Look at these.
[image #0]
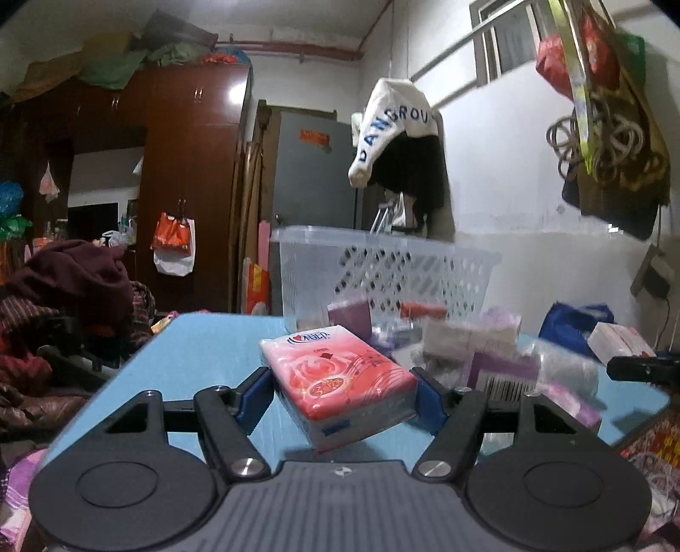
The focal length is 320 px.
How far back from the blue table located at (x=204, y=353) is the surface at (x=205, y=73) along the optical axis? approx. 5.3ft
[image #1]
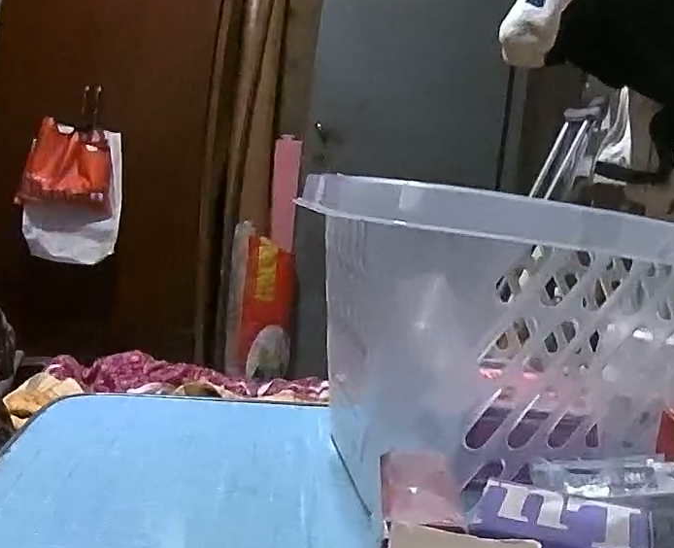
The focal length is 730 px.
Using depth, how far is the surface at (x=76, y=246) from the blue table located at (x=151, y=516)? approx. 7.0ft
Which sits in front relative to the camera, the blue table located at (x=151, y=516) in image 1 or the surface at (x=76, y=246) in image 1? the blue table located at (x=151, y=516) in image 1
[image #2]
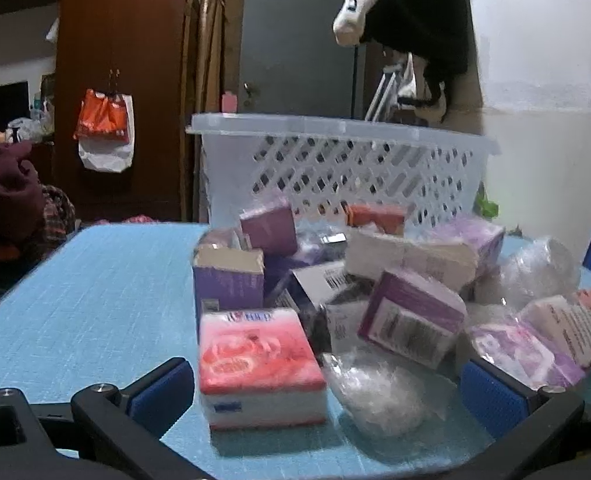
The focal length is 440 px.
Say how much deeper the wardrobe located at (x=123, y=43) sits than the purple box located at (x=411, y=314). approx. 6.5ft
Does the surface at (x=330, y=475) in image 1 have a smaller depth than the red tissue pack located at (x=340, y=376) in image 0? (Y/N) N
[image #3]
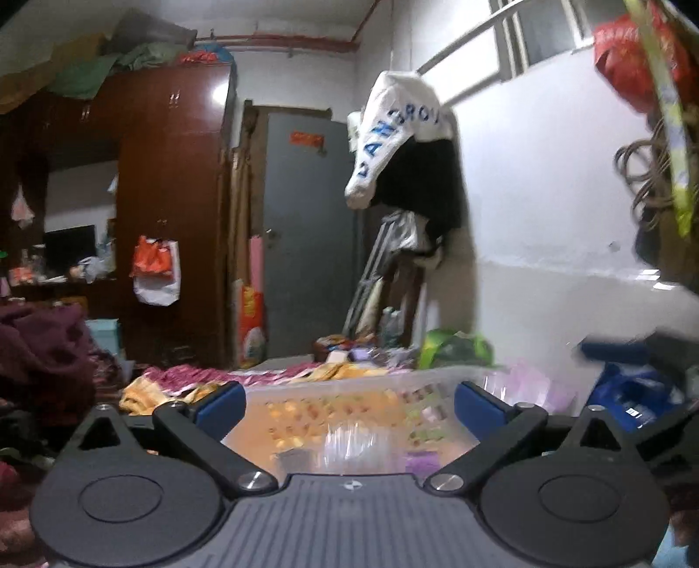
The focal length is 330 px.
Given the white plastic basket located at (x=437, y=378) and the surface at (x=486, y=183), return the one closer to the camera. the white plastic basket located at (x=437, y=378)
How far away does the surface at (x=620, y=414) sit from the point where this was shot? approx. 1.6ft
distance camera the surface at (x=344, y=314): approx. 9.0ft
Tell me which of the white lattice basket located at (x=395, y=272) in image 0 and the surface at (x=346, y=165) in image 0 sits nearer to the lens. the white lattice basket located at (x=395, y=272) in image 0
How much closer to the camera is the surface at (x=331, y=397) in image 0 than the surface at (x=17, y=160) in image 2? 2.5ft
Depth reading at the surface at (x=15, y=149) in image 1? approx. 7.4ft
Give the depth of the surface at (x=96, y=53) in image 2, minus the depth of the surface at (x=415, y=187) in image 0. 2.6ft
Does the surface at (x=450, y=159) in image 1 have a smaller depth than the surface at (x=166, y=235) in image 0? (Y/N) N
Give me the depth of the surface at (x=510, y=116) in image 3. approx. 2.9ft
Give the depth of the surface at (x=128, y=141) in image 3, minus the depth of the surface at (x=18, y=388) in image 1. 1.5ft
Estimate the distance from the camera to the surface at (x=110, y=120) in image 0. approx. 5.8ft
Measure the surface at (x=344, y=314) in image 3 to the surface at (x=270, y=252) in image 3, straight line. approx. 2.6ft
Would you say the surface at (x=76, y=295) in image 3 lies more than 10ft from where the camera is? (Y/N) N
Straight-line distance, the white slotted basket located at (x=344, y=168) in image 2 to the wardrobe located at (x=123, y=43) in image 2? approx. 7.6ft
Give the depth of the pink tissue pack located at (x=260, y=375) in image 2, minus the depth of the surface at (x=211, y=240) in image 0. -6.8ft
